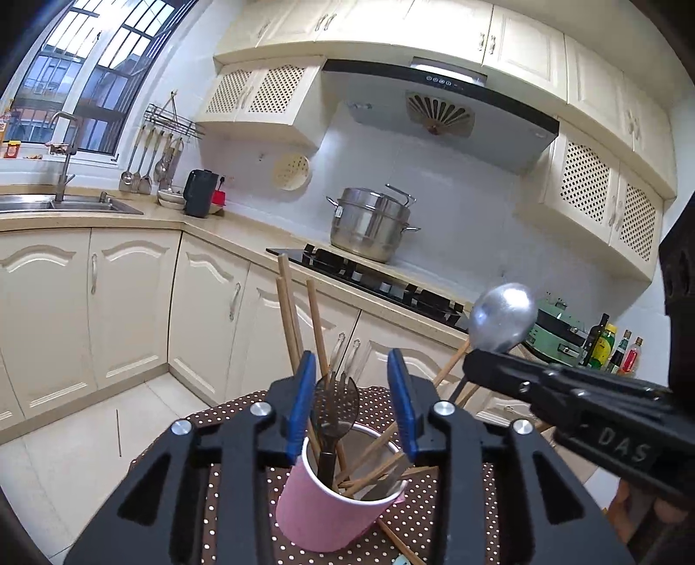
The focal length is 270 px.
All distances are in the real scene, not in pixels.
Between the spot at (473, 218) and the spot at (257, 146), what's the distance? Answer: about 1.304m
The spot at (407, 180) — depth? Answer: about 1.208m
Need depth of the spot at (257, 146) from the camera. Answer: about 1.410m
The spot at (211, 117) or the spot at (460, 327): which one is nearer the camera? Answer: the spot at (460, 327)
Ranking the spot at (473, 218) and the spot at (203, 239) by distance from the camera, which comes out farther? Answer: the spot at (473, 218)
Where along the depth axis is the spot at (159, 215), counting from the camera? Answer: about 0.874m
dist the spot at (211, 117) to the spot at (159, 215)? Answer: about 0.729m
